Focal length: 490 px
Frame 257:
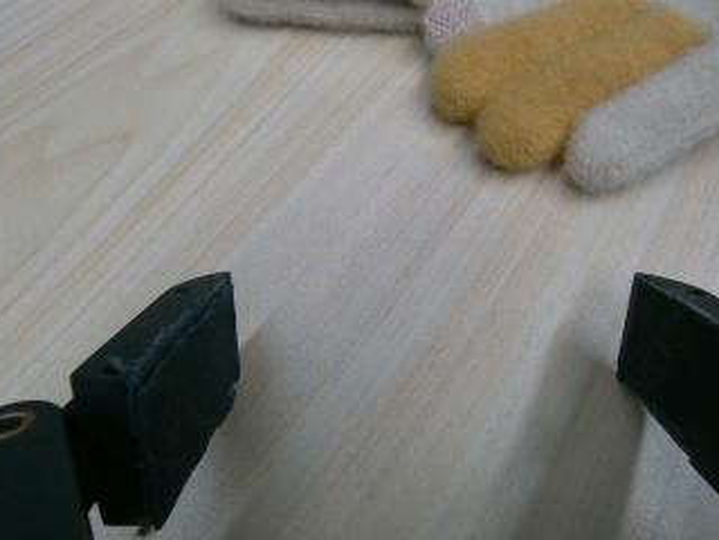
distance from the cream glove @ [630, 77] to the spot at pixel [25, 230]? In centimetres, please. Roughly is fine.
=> ~15 centimeters
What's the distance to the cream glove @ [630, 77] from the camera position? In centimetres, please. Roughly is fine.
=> ~12 centimeters
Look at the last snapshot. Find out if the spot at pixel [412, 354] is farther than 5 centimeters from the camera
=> Yes
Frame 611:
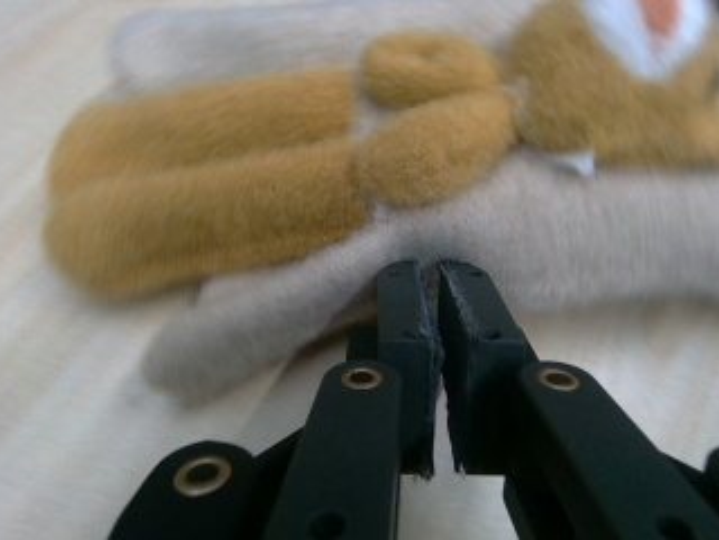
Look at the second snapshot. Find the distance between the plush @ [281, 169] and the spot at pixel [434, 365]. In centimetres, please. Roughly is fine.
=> ~5 centimeters
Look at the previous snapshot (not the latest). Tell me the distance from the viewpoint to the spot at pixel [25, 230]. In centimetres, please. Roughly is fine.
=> ~12 centimeters
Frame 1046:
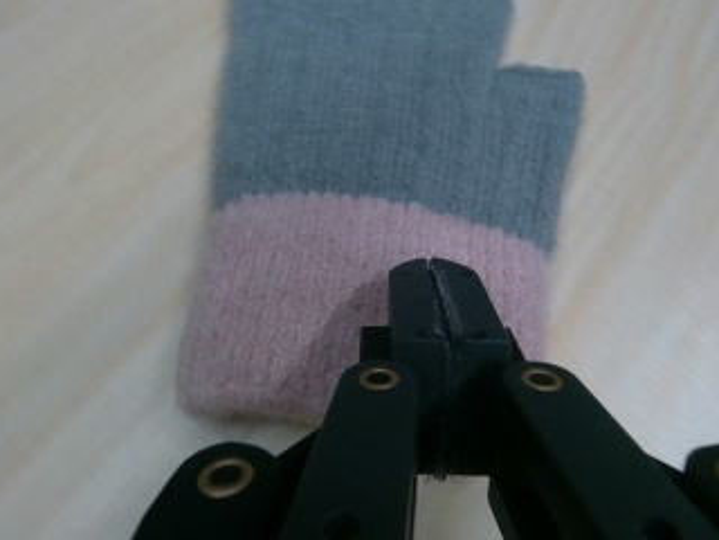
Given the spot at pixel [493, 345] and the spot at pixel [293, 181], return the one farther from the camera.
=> The spot at pixel [293, 181]
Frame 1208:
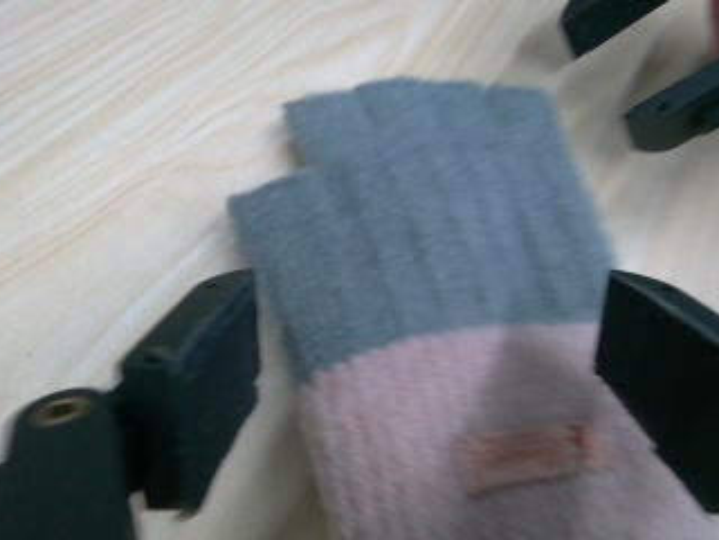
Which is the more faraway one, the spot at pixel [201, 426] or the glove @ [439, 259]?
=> The glove @ [439, 259]
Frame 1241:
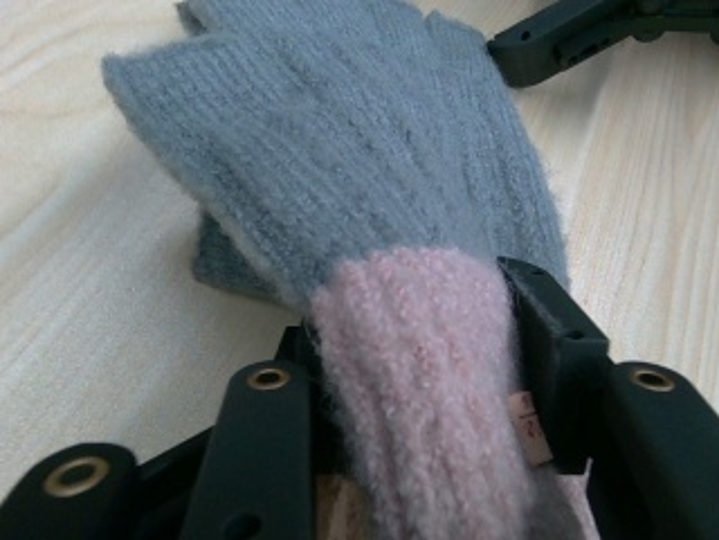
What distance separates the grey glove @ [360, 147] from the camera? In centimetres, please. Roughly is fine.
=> ~9 centimeters
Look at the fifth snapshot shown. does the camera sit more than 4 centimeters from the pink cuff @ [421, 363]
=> Yes
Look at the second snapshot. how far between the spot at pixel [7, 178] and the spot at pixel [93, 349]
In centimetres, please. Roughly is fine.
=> ~5 centimeters
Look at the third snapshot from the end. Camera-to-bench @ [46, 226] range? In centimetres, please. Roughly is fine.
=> ~14 centimeters
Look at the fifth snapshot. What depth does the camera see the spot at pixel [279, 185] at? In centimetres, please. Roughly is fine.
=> ~8 centimeters
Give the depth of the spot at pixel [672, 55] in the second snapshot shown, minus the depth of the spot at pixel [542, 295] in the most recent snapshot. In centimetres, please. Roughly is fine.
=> 3 centimeters
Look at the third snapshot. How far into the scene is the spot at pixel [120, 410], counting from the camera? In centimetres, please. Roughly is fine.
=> ~12 centimeters
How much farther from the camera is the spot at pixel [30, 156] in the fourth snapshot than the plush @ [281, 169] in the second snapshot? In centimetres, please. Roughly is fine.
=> 6 centimeters
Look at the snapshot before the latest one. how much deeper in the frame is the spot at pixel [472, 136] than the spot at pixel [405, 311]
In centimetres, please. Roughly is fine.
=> ~5 centimeters
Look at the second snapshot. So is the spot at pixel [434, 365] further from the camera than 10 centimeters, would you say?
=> No
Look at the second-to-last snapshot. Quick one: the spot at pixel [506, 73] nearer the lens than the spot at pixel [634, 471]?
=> No
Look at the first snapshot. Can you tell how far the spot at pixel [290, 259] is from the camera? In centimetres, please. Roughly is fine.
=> ~12 centimeters
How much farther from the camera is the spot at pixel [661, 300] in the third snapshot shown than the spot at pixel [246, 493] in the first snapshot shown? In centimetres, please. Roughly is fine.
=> 3 centimeters
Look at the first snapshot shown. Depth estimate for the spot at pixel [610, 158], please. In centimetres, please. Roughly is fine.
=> ~11 centimeters
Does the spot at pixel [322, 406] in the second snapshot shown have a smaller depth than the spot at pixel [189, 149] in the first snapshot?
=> Yes
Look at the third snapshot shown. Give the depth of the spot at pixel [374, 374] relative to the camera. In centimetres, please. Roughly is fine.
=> ~7 centimeters
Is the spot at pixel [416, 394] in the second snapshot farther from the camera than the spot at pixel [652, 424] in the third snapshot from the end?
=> No
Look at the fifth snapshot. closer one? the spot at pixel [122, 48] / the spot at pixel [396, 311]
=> The spot at pixel [396, 311]
